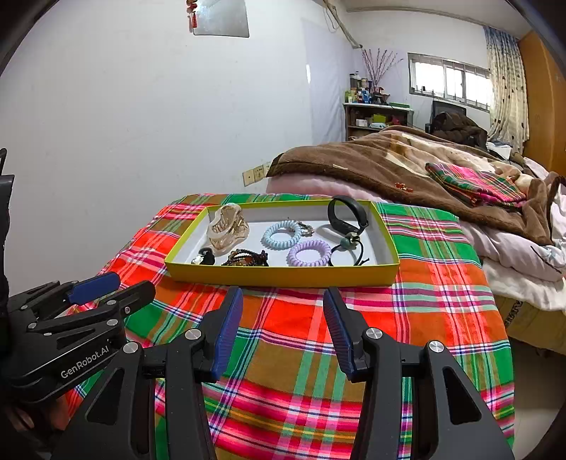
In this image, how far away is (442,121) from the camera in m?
1.505

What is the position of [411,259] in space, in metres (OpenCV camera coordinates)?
(0.170, 0.029, 0.247)

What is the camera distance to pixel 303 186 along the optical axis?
545mm

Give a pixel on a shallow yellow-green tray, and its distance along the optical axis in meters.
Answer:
(283, 274), 0.225 meters

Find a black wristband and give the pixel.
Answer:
(347, 212)

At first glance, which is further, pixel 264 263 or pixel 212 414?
pixel 264 263

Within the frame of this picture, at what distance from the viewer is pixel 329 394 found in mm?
138

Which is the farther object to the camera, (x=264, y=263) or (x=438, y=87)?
(x=438, y=87)

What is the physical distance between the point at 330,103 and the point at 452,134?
49.67 inches

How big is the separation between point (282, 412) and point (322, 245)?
20.3cm

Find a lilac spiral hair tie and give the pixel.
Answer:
[309, 253]

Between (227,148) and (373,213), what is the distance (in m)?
1.036

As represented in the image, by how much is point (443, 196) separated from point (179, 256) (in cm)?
62.5

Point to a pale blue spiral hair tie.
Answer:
[282, 235]

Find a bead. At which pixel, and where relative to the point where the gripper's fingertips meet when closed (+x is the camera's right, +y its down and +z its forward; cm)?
(345, 242), offset (8.2, -3.0, 14.8)

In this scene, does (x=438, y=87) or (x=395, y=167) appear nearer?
(x=395, y=167)

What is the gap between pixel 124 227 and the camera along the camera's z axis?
2.599ft

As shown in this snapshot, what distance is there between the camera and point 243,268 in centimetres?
22.5

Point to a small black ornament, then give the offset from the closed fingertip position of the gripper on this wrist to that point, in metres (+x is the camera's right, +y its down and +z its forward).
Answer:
[205,258], offset (-0.100, -0.010, 0.143)

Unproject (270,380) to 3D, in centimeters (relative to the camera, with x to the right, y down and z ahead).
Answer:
(-0.9, 11.8, 15.2)

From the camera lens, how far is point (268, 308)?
0.216 metres

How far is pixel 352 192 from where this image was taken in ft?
1.610

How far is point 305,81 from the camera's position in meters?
1.415
